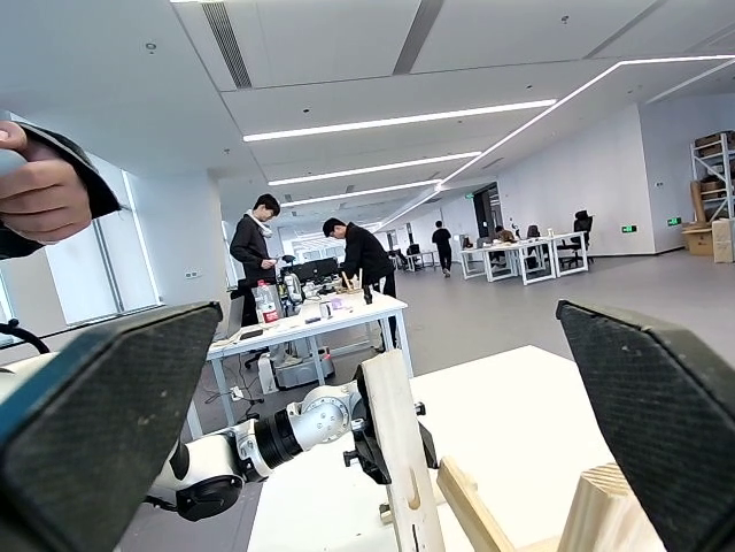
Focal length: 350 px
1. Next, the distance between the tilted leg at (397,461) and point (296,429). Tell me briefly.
The 3D distance between the tilted leg at (397,461) and point (296,429) comes to 173 mm.
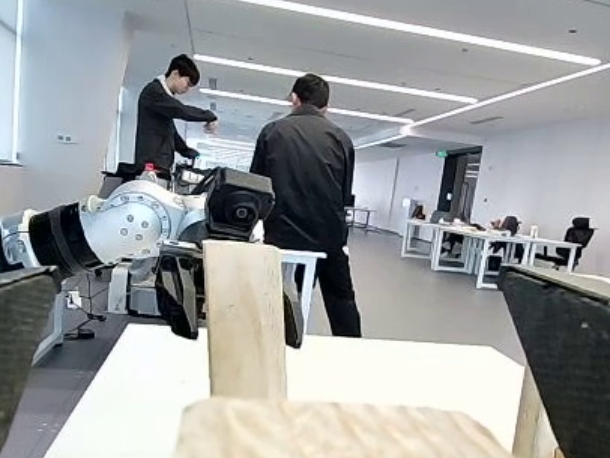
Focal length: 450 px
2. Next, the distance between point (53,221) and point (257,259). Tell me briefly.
The 3D distance between point (53,221) and point (257,259) comes to 222 mm.
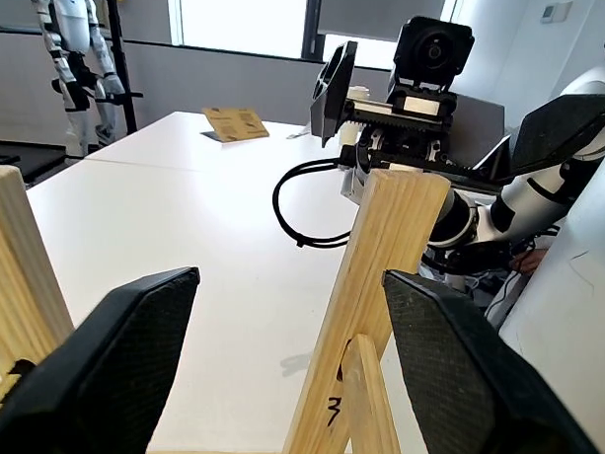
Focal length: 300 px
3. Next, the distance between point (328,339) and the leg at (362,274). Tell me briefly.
The 3D distance between point (328,339) and the leg at (362,274) comes to 40 mm.
